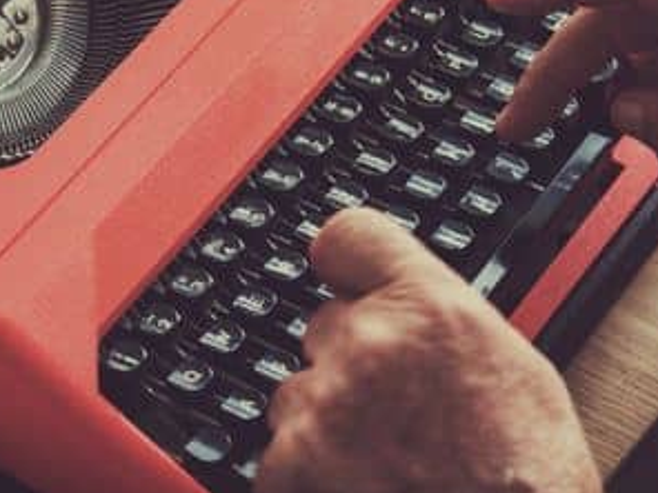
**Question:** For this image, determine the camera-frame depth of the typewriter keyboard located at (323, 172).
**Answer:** 125.6 cm

